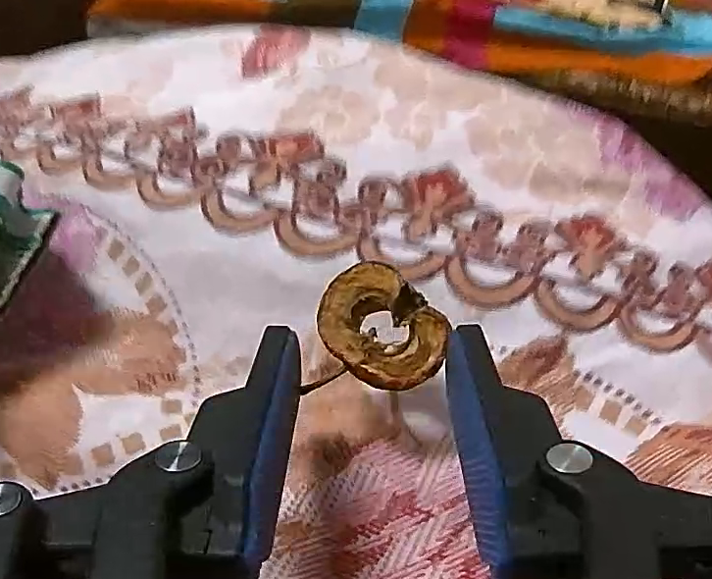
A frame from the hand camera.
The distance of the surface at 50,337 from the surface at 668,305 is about 173 millimeters.
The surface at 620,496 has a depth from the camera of 73 millimeters.
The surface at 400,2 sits 493 millimeters from the camera.
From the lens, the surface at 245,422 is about 94 millimeters away.
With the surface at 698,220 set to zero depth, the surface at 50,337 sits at -32 millimeters.
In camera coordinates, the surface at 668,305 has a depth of 157 millimeters.
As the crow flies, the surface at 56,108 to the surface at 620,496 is 235 millimeters.
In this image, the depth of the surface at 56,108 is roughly 217 millimeters.
